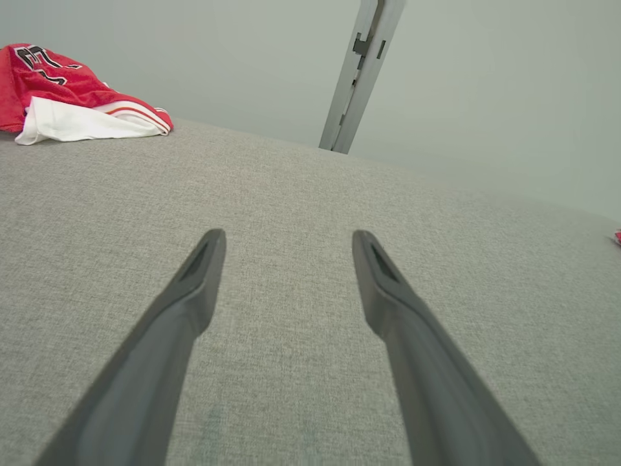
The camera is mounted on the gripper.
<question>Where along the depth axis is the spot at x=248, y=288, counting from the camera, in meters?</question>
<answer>0.211 meters</answer>
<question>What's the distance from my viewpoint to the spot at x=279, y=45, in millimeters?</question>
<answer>611 millimeters</answer>
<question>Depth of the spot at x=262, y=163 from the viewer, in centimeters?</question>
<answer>35.0 centimeters</answer>
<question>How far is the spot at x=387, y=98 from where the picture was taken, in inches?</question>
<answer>27.7 inches</answer>
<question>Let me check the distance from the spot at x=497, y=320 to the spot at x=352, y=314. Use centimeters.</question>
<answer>12.1 centimeters</answer>
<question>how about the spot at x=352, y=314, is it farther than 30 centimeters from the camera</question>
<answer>no</answer>
